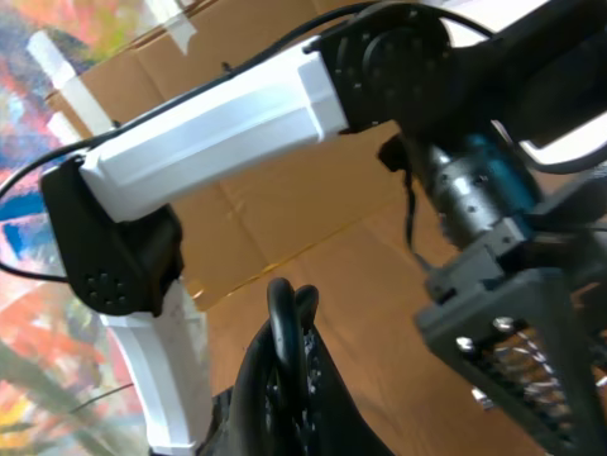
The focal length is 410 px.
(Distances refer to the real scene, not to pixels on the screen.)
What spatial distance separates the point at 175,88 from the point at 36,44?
0.28m

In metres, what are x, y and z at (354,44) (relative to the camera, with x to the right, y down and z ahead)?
(0.026, -0.095, 0.215)

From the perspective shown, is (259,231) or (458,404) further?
(259,231)

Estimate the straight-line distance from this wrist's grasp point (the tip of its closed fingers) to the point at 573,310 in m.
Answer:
0.13

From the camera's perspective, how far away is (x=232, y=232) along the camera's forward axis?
98.7cm

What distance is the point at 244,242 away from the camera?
1002 millimetres

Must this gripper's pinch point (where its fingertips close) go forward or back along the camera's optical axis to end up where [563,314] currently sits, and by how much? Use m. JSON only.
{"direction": "forward", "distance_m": 0.067}

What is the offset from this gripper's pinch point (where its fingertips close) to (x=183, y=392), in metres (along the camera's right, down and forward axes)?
(-0.111, 0.126, 0.301)

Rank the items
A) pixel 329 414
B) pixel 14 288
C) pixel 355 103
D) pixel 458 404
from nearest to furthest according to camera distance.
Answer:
pixel 329 414, pixel 355 103, pixel 458 404, pixel 14 288

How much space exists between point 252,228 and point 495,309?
846 mm

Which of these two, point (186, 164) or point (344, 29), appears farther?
point (186, 164)

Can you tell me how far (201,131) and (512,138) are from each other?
0.608ft

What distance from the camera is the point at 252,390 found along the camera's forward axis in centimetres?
7.3

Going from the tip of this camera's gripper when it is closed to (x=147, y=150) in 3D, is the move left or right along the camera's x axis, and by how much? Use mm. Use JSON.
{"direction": "left", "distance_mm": 92}

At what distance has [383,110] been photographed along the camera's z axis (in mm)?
229

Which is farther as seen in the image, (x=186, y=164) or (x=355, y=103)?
(x=186, y=164)

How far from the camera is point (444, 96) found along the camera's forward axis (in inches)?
8.81

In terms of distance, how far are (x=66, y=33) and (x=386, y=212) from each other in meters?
0.79

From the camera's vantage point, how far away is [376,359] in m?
0.64

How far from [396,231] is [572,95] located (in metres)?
0.70

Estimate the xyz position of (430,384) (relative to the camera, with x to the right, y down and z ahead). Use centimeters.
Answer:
(16.7, 20.6, 55.3)

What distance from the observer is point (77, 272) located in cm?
28.6

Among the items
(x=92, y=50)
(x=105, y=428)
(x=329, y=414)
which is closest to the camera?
(x=329, y=414)

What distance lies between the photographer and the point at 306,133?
0.794 ft

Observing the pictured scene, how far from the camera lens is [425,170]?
10.14 inches

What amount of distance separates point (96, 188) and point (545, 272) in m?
0.26

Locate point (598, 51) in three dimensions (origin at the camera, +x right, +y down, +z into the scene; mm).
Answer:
(153, -92, 221)
